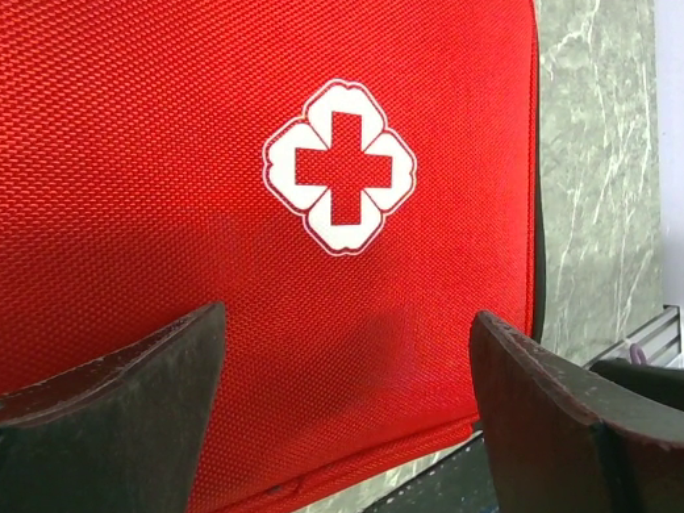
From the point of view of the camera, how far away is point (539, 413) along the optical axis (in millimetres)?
88

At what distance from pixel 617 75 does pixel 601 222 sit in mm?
161

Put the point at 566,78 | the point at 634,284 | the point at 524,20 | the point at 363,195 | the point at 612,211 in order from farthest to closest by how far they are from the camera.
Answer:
the point at 634,284 > the point at 612,211 > the point at 566,78 > the point at 524,20 > the point at 363,195

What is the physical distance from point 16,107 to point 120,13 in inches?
1.38

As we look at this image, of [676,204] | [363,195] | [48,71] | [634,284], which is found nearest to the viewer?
[48,71]

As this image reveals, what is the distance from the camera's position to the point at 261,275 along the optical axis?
0.160 meters

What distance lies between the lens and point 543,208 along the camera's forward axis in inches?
17.46

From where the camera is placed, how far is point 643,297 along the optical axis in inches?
23.50

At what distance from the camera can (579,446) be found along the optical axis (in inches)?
2.82

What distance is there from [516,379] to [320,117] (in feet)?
0.351

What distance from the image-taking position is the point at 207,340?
13.8 cm

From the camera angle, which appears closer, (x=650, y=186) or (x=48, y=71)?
(x=48, y=71)

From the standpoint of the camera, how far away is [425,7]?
0.198 metres

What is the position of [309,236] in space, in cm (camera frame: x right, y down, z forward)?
(-1.0, -0.7, 17.0)

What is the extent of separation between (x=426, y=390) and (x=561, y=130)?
0.343 meters

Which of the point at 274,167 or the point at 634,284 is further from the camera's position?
the point at 634,284

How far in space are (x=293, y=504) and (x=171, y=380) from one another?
85 millimetres

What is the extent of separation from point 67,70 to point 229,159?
0.045m

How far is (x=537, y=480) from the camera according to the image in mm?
89

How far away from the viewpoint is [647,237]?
1.969 feet

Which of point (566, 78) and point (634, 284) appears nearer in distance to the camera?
point (566, 78)

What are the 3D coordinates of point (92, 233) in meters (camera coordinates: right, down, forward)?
(-0.061, -0.006, 0.129)

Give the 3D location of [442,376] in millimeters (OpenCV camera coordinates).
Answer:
(42, 51, 214)
